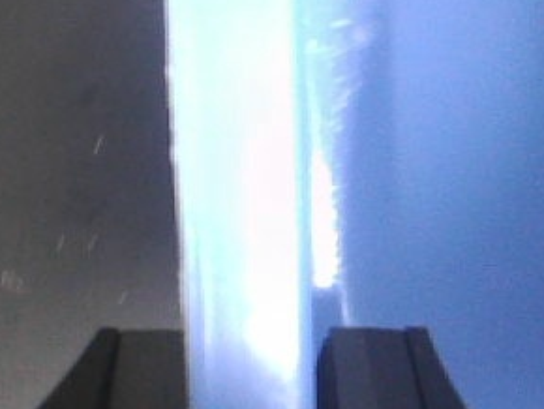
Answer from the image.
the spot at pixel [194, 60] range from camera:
8.9 cm
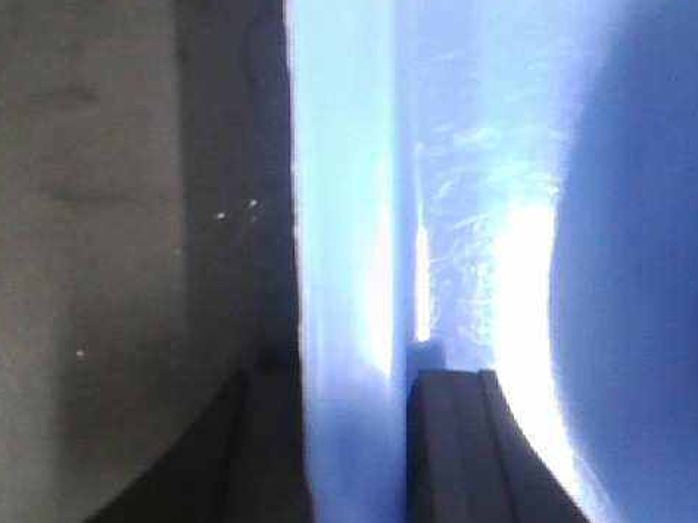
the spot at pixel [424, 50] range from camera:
12.6 cm
